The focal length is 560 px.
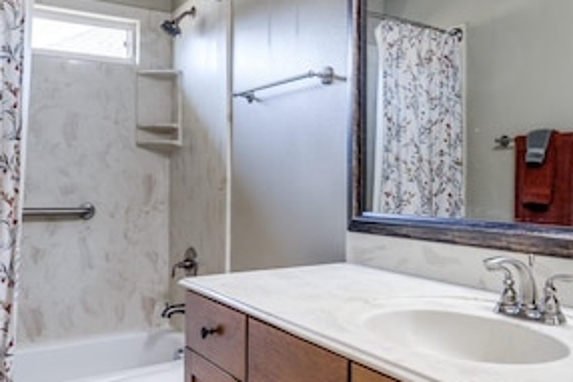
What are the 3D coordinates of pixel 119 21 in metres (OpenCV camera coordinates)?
(-0.91, -0.95, 3.19)

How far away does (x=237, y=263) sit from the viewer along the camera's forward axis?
2463mm

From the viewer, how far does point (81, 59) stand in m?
3.08

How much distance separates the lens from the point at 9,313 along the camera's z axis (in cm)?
231

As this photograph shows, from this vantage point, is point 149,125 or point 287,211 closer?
point 287,211

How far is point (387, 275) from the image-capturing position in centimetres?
157

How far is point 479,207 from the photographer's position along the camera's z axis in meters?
1.37

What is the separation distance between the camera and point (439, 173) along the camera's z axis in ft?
4.96

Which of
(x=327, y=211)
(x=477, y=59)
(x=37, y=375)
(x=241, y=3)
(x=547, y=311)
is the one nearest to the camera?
(x=547, y=311)

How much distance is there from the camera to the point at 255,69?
2.34 m

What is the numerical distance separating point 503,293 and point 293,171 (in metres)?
1.07

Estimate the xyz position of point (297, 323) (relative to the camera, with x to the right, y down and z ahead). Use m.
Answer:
(0.03, 0.25, 1.09)

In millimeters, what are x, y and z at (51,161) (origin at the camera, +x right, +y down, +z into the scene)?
(-1192, -163, 3043)

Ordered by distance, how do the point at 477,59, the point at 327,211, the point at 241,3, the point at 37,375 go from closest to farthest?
the point at 477,59, the point at 327,211, the point at 241,3, the point at 37,375

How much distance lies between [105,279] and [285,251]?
1425mm

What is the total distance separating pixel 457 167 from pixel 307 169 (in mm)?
665

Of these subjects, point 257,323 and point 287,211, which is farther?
point 287,211

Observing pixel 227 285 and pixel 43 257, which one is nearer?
pixel 227 285

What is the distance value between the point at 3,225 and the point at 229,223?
0.86m

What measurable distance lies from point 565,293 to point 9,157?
203 cm

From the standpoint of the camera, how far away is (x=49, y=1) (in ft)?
9.79

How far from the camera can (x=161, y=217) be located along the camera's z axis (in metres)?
3.31

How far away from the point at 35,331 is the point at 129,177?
894 mm
